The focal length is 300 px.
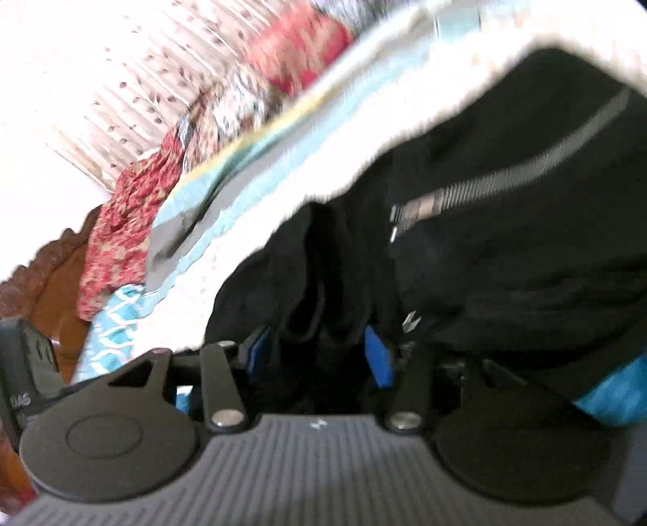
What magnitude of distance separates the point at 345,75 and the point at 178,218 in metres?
0.61

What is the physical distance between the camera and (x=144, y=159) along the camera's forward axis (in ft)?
3.75

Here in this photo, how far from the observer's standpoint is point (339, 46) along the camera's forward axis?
555mm

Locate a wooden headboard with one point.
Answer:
(53, 275)

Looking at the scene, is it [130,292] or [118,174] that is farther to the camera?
[118,174]

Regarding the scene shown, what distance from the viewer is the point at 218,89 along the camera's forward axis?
2.839ft

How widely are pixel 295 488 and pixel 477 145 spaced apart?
7.34 inches

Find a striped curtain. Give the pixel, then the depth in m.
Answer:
[153, 73], 1.039 m

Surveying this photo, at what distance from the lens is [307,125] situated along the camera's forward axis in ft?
1.72

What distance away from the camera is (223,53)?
1.04 metres

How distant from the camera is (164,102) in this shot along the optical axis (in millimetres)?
1155

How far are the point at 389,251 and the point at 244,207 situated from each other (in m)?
0.43

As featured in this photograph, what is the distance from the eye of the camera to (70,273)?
3.230ft

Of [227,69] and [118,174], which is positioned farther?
[118,174]

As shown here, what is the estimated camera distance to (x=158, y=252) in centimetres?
86.7

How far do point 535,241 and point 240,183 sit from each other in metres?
0.62

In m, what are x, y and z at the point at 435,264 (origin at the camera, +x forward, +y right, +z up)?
(0.144, 0.059, -0.002)

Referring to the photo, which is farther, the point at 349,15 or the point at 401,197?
the point at 349,15

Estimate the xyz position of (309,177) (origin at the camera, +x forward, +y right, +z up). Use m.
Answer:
(0.403, -0.010, 0.113)
